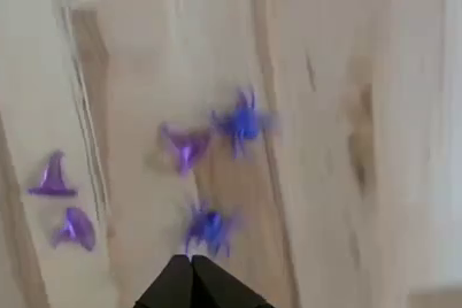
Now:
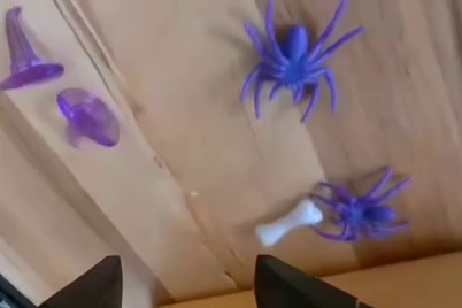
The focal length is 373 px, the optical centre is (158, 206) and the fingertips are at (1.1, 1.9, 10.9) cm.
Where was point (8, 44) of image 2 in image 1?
[47, 172]
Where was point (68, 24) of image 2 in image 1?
[91, 173]
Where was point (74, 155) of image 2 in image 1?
[50, 253]
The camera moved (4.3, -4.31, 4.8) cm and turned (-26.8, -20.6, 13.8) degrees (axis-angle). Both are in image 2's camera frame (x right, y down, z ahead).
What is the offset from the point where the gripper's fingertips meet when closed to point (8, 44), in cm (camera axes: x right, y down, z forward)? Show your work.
Same point in image 1: (47, 172)
Lens distortion: small
With the camera's turn undone = (47, 172) rotated by (26.8, 20.6, -13.8) degrees = (151, -5)
Parallax in x = 151 - 8 = 143 px
Pixels from centre = 151 - 158 = -7 px
Depth = (focal length · move right - pixels from centre · move ahead) / parallax = (373 · 4.3 - (-7) · 4.8) / 143 = (1603.9 - (-33.6)) / 143 = 1637.5 / 143 = 11.5 cm
Right of the camera = (x - centre x) · depth / focal length = (8 - 158) · 11.5 / 373 = -4.6 cm
Down from the camera = (y - centre y) · depth / focal length = (44 - 206) · 11.5 / 373 = -5.0 cm
Offset = (right, down, depth) - fingertips = (-4.6, -5.0, 11.5) - (1.1, 1.9, 10.9) = (-5.7, -6.9, 0.6) cm
If I closed now, would that point be between the fingertips? no
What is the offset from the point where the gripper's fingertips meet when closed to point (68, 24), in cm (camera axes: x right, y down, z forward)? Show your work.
Same point in image 1: (91, 173)
Lens distortion: small
With the camera's turn undone = (91, 173) rotated by (26.8, 20.6, -13.8) degrees = (197, -22)
Parallax in x = 197 - 68 = 129 px
Pixels from centre = 197 - 158 = 39 px
Depth = (focal length · move right - pixels from centre · move ahead) / parallax = (373 · 4.3 - 39 · 4.8) / 129 = (1603.9 - 187.2) / 129 = 1416.7 / 129 = 11.0 cm
Right of the camera = (x - centre x) · depth / focal length = (68 - 158) · 11.0 / 373 = -2.7 cm
Down from the camera = (y - centre y) · depth / focal length = (24 - 206) · 11.0 / 373 = -5.4 cm
Offset = (right, down, depth) - fingertips = (-2.7, -5.4, 11.0) - (1.1, 1.9, 10.9) = (-3.8, -7.3, 0.1) cm
If I closed now, would that point be between the fingertips? no
